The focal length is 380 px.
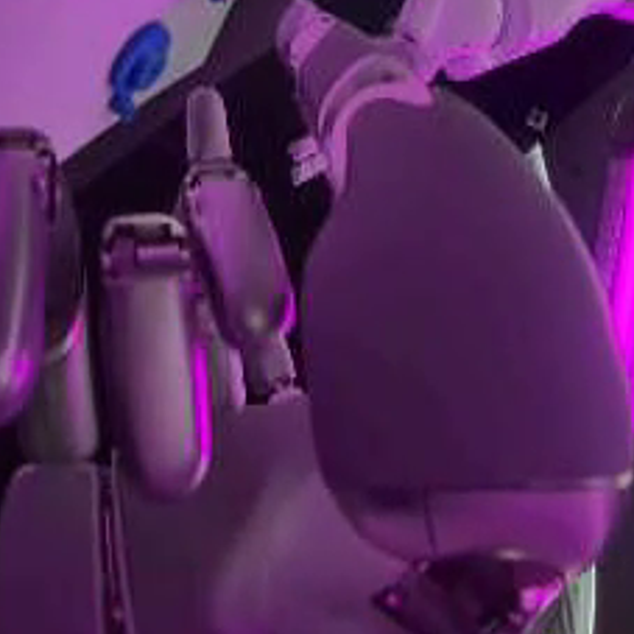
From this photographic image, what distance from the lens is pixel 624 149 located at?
1.538ft

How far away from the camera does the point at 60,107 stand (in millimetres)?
207

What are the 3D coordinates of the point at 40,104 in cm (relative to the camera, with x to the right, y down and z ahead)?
(-18.2, -9.8, 18.4)

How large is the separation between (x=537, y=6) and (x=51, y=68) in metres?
0.452

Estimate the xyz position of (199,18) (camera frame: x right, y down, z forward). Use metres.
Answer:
(-0.117, -0.229, 0.302)

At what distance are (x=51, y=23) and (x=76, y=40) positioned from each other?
0.102 feet

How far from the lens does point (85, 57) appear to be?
0.194 m

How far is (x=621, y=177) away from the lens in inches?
18.68

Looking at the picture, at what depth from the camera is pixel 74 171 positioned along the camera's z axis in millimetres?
305

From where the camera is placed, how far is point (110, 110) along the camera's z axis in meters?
0.282

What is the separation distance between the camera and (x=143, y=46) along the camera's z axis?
0.754 ft

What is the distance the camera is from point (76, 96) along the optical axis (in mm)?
217

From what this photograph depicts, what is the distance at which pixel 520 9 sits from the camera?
0.300 metres

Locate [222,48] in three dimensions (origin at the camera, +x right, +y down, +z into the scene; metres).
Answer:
(-0.131, -0.285, 0.436)
